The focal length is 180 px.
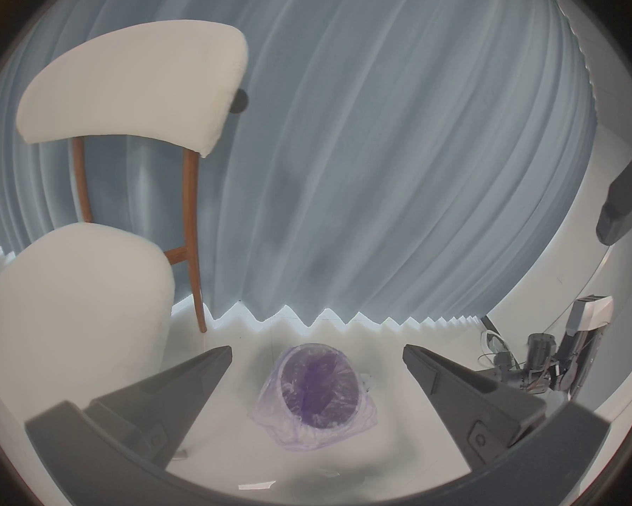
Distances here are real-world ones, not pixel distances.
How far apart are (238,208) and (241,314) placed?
45.7 cm

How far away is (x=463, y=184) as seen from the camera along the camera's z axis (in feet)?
1.553

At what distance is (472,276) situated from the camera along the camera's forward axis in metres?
0.857

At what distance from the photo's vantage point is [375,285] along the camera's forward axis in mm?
752

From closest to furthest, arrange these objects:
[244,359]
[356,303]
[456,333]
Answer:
[244,359], [356,303], [456,333]

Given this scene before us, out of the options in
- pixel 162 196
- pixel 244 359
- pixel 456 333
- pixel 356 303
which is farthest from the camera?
pixel 456 333

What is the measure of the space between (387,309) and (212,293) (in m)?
0.839

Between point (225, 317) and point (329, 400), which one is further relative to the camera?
point (225, 317)

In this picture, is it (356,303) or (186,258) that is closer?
(186,258)

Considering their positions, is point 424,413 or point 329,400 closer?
point 329,400

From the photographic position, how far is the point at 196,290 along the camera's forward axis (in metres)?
0.424

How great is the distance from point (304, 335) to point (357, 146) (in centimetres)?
72.5

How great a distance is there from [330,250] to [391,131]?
1.343ft

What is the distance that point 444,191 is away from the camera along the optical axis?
0.501 m

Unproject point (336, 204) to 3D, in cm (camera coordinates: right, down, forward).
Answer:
(5.9, -14.0, 51.5)

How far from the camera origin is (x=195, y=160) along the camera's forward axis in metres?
0.249

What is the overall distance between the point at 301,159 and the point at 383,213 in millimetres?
280

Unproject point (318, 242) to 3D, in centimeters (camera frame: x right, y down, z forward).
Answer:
(0.7, -3.4, 59.5)

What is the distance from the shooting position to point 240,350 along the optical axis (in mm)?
580

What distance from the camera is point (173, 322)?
21.11 inches

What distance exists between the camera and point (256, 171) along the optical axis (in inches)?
16.17

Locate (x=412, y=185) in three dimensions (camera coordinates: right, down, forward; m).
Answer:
(0.285, -0.199, 0.484)

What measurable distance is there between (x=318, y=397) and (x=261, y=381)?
22.7cm
